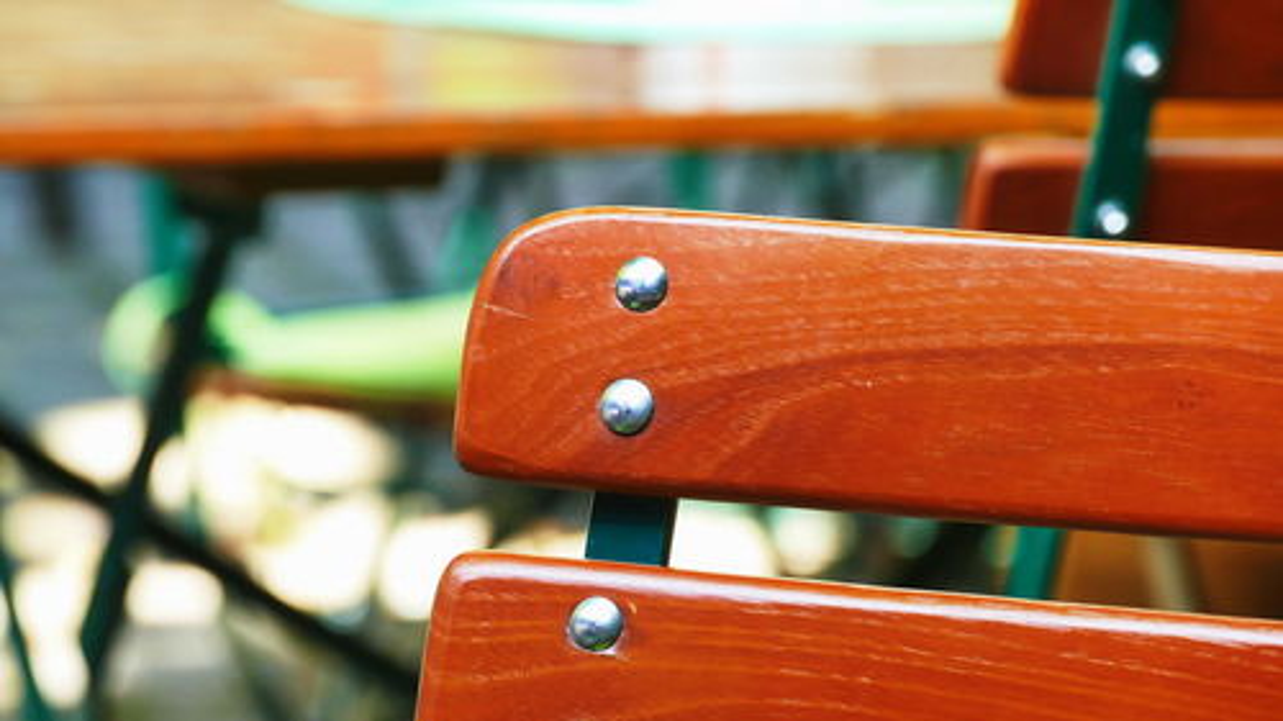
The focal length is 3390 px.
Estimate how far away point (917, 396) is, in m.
1.892
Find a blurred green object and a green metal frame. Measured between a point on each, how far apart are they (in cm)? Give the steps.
Blurred green object: at (306, 342), depth ≈ 364.5 cm
Green metal frame: at (157, 434), depth ≈ 313.5 cm
Gap across the image ≈ 12.4 cm
Depth gap = 364.5 - 313.5 = 51.0 cm
Total distance = √(gap across the image² + depth gap²) = √(12.4² + 51.0²) = 52.5 cm
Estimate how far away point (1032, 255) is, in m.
1.889
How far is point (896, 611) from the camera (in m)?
1.890
